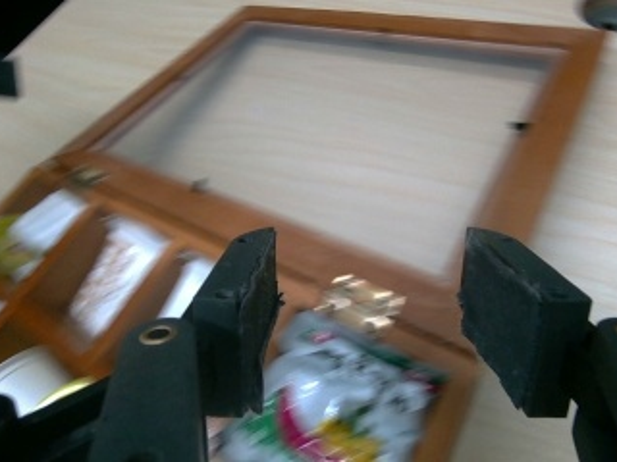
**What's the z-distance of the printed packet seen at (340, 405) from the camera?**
The printed packet seen at (340, 405) sits about 0.134 meters away.

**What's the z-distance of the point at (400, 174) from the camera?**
The point at (400, 174) sits about 0.225 meters away.

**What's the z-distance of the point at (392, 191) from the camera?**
The point at (392, 191) sits about 0.221 meters away.

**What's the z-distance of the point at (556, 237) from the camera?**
The point at (556, 237) sits about 0.181 meters away.

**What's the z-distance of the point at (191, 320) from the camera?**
The point at (191, 320) sits about 0.073 meters away.

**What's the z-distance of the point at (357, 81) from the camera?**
The point at (357, 81) sits about 0.271 meters away.

